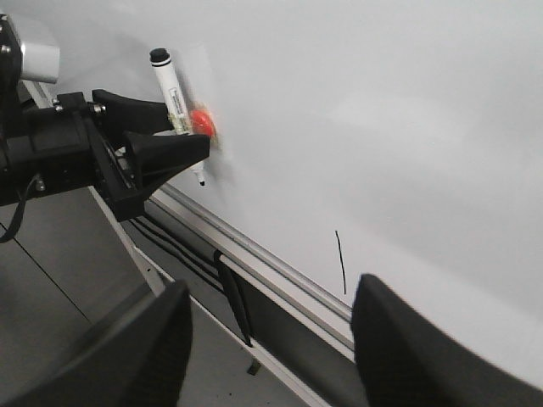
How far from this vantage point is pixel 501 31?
163mm

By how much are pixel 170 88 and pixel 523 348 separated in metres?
0.302

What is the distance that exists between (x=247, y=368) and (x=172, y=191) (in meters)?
0.860

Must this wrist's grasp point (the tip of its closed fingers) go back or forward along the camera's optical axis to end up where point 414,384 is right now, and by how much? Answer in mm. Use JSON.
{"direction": "back", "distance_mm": 43}

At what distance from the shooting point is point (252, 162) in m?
0.349

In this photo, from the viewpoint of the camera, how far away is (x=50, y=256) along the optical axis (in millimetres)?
1022

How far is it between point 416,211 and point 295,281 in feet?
0.670

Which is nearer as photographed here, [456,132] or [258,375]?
[456,132]

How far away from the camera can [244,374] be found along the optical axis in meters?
1.216

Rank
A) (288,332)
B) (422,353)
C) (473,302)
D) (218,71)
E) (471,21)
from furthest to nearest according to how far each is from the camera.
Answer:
(288,332) → (218,71) → (473,302) → (471,21) → (422,353)

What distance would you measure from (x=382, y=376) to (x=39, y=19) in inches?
22.43

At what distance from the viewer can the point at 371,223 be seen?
287mm

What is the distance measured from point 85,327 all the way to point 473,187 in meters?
1.267

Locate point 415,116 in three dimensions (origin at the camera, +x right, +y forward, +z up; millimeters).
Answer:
(71, 211, 40)

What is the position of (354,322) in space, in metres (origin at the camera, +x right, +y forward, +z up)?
(0.022, 0.114, -0.035)

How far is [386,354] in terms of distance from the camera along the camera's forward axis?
9.0 cm

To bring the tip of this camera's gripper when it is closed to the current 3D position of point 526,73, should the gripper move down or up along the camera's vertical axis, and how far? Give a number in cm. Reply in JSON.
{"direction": "up", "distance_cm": 8.0}

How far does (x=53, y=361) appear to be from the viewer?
1.193 m

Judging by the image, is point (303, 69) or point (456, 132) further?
point (303, 69)

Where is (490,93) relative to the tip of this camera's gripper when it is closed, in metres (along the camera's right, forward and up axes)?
(0.092, 0.062, 0.075)

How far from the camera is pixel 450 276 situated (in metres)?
0.266

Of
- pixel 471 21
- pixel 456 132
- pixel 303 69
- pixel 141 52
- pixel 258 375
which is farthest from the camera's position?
pixel 258 375

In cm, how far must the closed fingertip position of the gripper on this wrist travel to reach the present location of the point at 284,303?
41.0

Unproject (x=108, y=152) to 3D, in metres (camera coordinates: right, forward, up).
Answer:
(-0.115, 0.288, 0.029)

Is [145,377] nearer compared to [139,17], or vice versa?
[145,377]

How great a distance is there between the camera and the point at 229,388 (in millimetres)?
1194

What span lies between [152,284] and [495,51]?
1154mm
